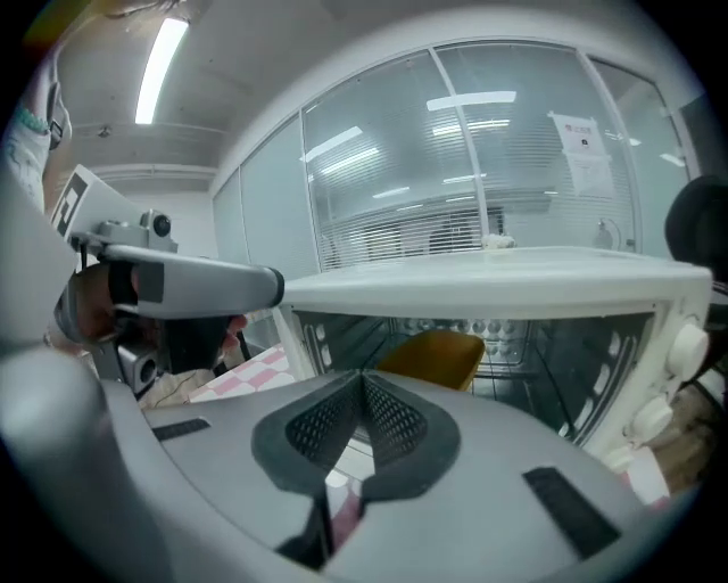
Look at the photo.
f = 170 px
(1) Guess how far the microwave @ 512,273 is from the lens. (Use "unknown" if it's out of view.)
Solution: 7.6 cm
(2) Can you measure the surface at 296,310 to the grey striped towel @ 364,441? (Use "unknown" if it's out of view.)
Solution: unknown
